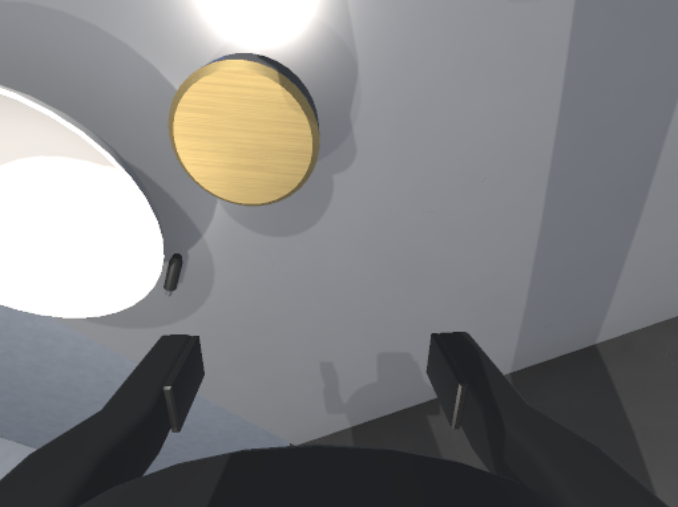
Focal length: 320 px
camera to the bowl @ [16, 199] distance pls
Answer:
212 mm
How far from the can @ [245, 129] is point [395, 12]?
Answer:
104 mm
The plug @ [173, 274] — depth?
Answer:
259 mm
